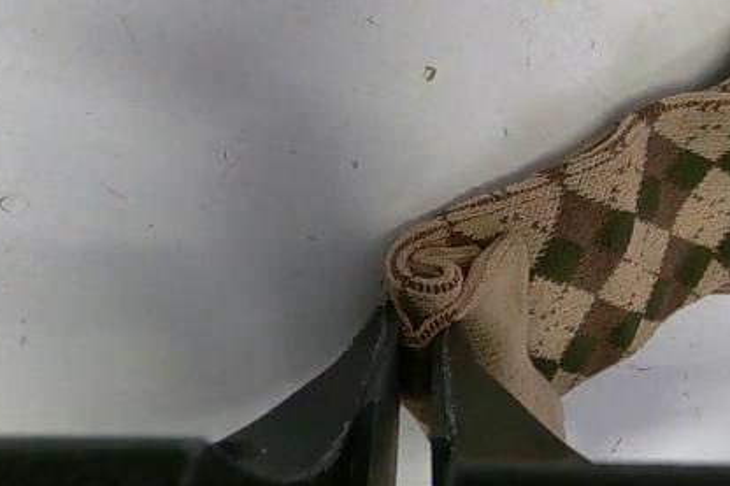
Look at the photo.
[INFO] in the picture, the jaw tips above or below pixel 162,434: above
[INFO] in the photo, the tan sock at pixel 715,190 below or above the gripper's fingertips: above
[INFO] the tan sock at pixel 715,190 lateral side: right
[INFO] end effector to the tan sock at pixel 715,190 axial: 4.4 centimetres
